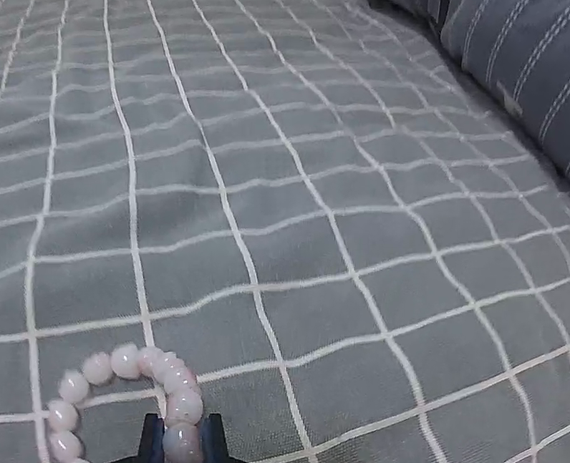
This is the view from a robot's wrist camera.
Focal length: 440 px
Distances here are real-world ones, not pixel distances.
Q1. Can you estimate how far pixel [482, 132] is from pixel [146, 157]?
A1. Roughly 0.26 meters.

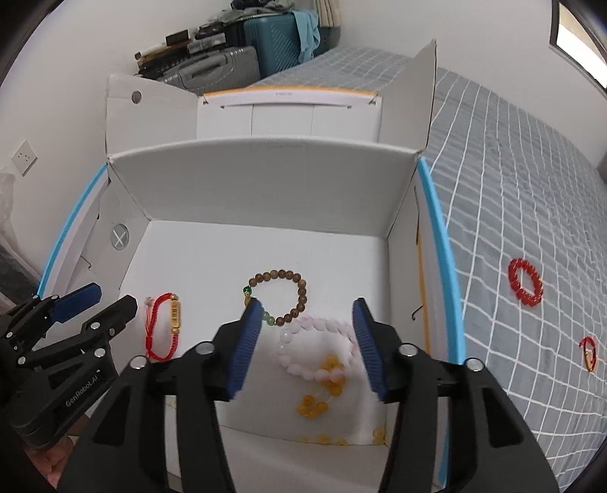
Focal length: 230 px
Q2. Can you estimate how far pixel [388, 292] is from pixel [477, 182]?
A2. Roughly 0.30 meters.

